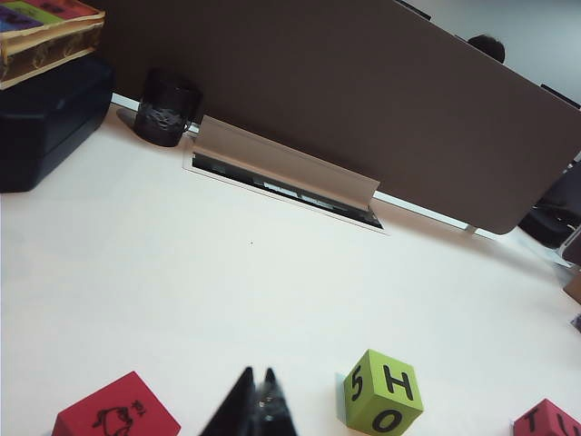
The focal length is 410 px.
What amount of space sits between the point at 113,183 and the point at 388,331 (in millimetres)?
394

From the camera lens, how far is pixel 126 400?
9.96 inches

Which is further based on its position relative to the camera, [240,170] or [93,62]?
[240,170]

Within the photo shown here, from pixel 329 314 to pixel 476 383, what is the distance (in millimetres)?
204

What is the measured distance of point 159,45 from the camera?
66.3 cm

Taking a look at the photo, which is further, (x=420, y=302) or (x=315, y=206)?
(x=315, y=206)

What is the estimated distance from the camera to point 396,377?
381mm

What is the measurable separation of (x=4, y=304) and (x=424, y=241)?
0.701 m

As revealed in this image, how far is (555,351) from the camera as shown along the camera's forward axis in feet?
2.246

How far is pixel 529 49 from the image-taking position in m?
1.657

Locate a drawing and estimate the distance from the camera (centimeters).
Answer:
[116,414], 24.3 centimeters

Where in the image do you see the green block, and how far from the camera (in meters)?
(382, 393), 0.357 meters

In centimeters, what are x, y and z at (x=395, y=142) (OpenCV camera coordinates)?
(19.4, -15.4, 82.2)

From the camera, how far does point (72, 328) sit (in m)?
0.334

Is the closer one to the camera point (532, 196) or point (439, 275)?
point (439, 275)

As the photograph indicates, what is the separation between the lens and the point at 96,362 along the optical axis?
0.320 meters

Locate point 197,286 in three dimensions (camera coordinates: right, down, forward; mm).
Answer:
(-107, 71, 436)

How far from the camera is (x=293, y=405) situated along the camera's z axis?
36.7 centimetres

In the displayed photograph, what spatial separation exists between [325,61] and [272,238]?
335mm
